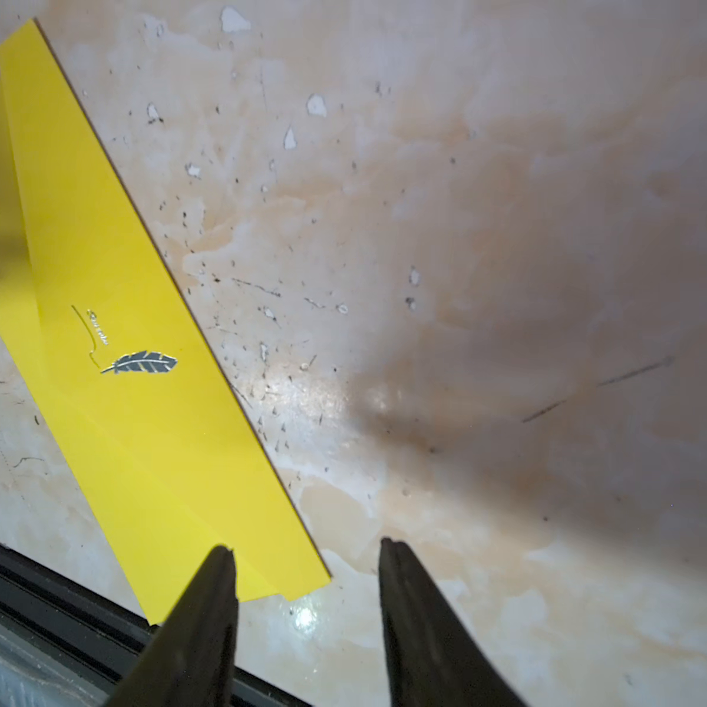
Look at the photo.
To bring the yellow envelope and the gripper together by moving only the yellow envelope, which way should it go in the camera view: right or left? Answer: Right
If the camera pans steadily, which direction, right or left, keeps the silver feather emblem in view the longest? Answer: Left
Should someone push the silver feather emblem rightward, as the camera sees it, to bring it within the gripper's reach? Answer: Yes
